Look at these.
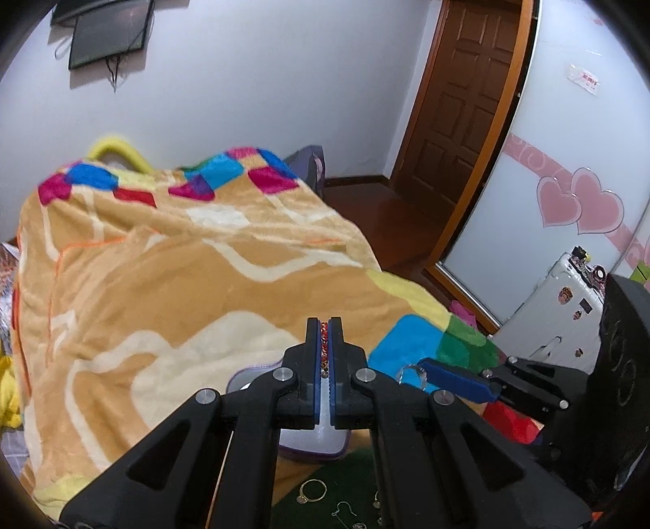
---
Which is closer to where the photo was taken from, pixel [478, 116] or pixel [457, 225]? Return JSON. {"value": "pixel [457, 225]"}
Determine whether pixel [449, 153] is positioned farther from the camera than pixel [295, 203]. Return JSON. {"value": true}
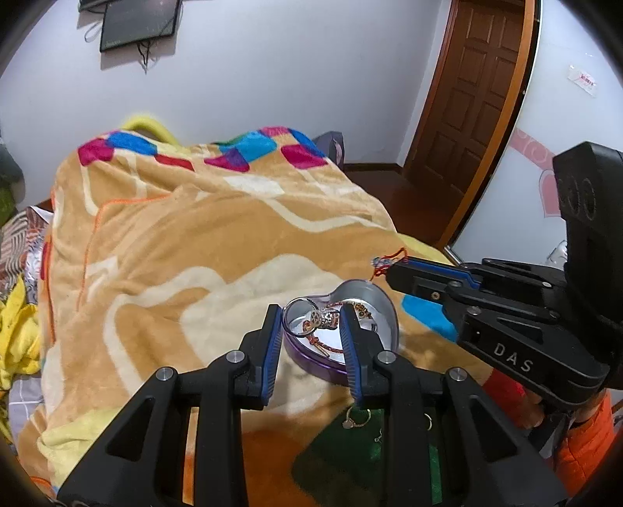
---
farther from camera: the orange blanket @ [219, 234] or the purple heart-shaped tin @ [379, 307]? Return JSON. {"value": "orange blanket"}
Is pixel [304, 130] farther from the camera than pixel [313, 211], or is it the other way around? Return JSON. {"value": "pixel [304, 130]"}
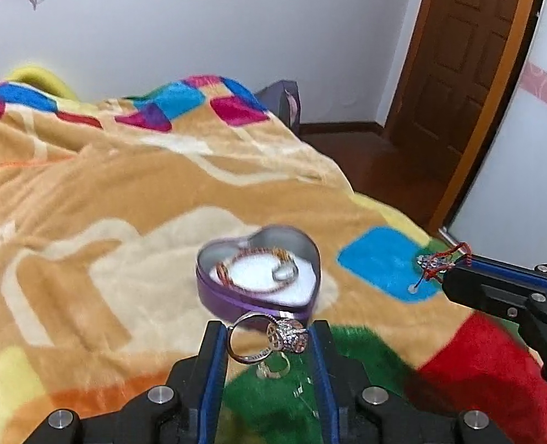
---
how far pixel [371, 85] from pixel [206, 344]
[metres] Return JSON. {"value_m": 2.241}
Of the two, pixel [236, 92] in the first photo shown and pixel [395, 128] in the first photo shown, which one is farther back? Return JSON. {"value": "pixel [395, 128] in the first photo shown"}
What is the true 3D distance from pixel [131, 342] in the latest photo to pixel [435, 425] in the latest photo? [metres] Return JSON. {"value_m": 0.212}
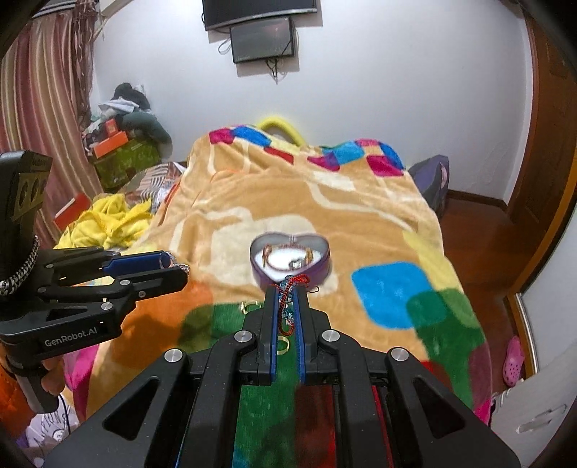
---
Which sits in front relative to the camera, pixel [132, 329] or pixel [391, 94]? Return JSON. {"value": "pixel [132, 329]"}
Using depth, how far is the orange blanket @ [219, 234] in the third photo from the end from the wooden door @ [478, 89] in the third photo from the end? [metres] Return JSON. {"value_m": 1.958}
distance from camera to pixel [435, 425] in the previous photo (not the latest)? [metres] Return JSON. {"value_m": 0.065}
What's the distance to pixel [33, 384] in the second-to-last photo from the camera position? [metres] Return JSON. {"value_m": 0.144}
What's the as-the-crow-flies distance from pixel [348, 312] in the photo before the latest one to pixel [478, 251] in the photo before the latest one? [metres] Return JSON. {"value_m": 1.170}
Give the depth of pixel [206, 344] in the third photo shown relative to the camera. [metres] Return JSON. {"value_m": 0.100}
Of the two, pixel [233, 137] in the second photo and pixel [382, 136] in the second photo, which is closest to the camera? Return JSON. {"value": "pixel [233, 137] in the second photo"}
